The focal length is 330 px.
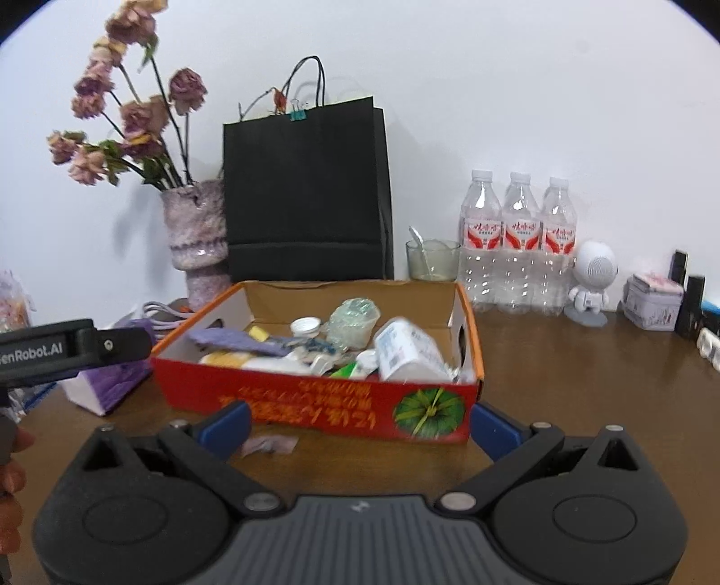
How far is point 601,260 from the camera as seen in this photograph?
41.8 centimetres

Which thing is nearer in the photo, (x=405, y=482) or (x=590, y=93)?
(x=405, y=482)

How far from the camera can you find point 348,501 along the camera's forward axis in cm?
5.6

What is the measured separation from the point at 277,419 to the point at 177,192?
40.9cm

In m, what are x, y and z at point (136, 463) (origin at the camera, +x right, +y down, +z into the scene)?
(-0.052, 0.032, 0.060)

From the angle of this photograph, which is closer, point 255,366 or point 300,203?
point 255,366

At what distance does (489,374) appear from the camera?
1.211 ft

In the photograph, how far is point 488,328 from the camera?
0.472 metres

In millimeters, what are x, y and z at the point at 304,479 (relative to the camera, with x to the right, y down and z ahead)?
(-47, 127, 251)

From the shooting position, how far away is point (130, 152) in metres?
0.359

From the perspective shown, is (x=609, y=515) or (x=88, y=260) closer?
(x=609, y=515)

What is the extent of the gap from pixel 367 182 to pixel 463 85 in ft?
0.813

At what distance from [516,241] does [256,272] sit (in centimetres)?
40.5

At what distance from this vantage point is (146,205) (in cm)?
63.1

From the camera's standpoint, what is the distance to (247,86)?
47.5cm

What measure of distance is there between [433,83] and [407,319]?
1.258ft

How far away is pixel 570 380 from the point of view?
1.115ft

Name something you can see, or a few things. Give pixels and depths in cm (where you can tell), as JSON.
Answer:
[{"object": "white cap", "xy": [306, 324], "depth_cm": 47.1}, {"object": "crumpled clear wrapper", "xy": [353, 317]}, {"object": "glass", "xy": [431, 258]}, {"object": "white packet", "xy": [405, 348], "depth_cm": 28.2}, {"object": "small pale purple scrap", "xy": [269, 444], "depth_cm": 28.2}, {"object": "tin", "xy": [654, 306]}]
